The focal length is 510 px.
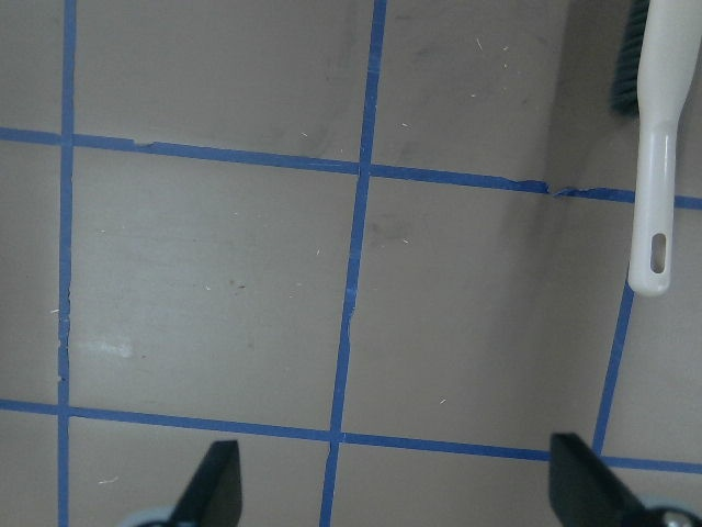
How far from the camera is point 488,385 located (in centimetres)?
45.0

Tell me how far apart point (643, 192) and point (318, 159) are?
0.241m

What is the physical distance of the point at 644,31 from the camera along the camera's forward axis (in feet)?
1.288

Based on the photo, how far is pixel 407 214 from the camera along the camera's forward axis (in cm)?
42.4

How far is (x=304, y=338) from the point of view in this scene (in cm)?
44.3

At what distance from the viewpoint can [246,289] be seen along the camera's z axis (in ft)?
1.427

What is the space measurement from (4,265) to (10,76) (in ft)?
0.509

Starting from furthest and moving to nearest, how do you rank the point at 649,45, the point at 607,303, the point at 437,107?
the point at 607,303 > the point at 437,107 > the point at 649,45

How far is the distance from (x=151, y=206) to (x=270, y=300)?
125mm

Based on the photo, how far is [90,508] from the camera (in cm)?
47.2

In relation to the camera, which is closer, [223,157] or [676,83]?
[676,83]

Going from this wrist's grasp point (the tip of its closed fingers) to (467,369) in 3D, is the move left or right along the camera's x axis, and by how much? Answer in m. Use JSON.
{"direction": "right", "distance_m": 0.089}

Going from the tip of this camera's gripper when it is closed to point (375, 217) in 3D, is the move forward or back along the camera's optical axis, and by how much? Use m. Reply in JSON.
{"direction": "forward", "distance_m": 0.264}

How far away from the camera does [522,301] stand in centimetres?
43.7

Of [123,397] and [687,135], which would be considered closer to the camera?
[687,135]

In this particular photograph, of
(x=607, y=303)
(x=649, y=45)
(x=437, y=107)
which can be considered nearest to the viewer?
(x=649, y=45)

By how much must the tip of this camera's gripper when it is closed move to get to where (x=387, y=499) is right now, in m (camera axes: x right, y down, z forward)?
(0.020, 0.158, 0.309)

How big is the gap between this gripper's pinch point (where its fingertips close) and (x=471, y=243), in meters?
0.292

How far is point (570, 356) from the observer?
445mm

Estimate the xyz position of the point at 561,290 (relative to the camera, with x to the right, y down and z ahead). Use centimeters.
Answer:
(17.8, 2.1, 43.5)

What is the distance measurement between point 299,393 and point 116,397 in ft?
0.536

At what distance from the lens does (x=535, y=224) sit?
426 millimetres

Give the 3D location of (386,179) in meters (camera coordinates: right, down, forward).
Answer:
(0.028, -0.071, 0.419)

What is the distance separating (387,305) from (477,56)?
0.214 m

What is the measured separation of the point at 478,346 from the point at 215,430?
0.246 meters

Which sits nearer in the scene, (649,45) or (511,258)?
(649,45)

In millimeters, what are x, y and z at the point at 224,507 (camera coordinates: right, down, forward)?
(-32, 61, 128)
